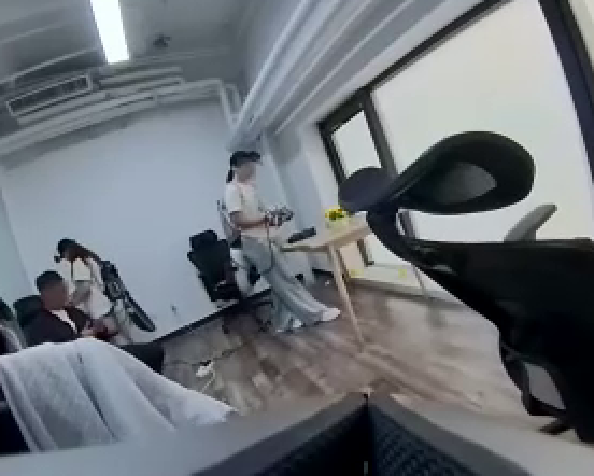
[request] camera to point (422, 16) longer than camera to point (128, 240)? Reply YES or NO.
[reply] NO.
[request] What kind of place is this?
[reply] It looks like an office-like room with pale walls, big windows and exposed pipes on the ceiling.
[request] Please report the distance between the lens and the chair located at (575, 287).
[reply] The chair located at (575, 287) sits about 0.29 meters away.
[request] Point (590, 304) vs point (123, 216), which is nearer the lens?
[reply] Point (590, 304) sits closer.
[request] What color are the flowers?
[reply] Yellow
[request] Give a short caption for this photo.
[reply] Three people in a tilted view of a room
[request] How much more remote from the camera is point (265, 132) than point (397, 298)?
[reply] Something like 1.31 meters.
